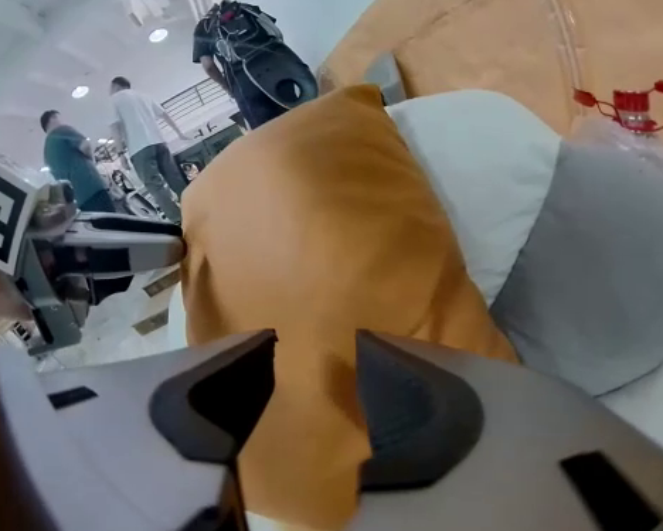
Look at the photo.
Q: In this image, is the white cushion at (473, 174) over 10 cm away from the camera?
A: yes
Q: Who's farther from the camera here, the spot at pixel (442, 170) or the spot at pixel (448, 74)?
A: Probably the spot at pixel (448, 74).
Q: Of the spot at pixel (472, 162) and the spot at pixel (163, 147), which sits deeper in the scene?
A: The more distant is the spot at pixel (163, 147).
Q: Hey, which is nearer the camera, the spot at pixel (278, 55) or the spot at pixel (176, 322)?
A: I'd say the spot at pixel (176, 322).
Q: How far back from the lens is the spot at pixel (186, 264)?
A: Its depth is about 17.2 cm.
